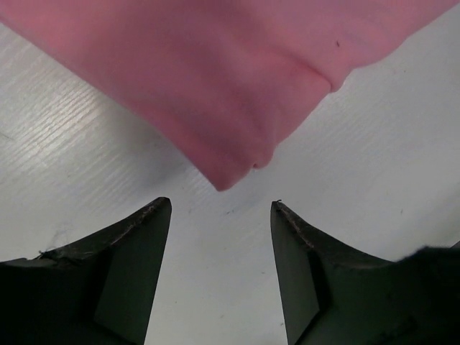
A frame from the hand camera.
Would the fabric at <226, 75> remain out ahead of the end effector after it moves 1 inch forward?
yes
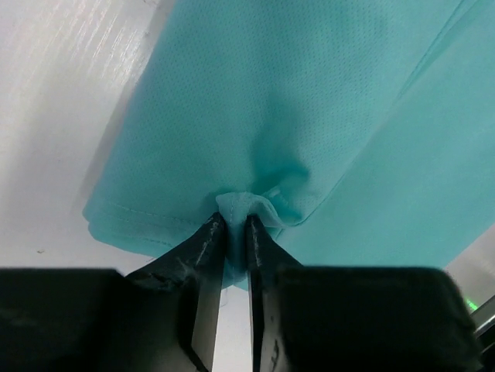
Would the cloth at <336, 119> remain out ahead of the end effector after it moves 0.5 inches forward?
yes
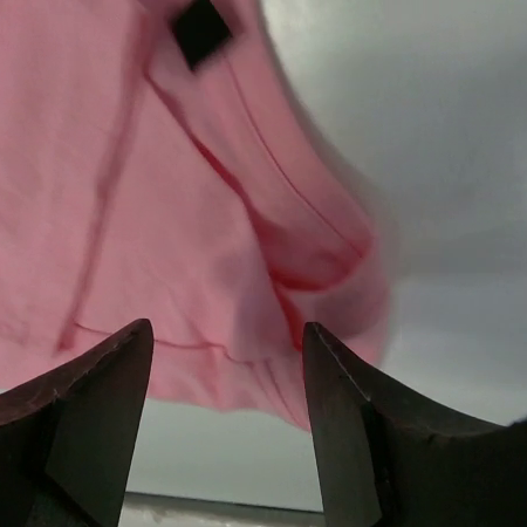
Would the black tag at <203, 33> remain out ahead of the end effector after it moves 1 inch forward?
yes
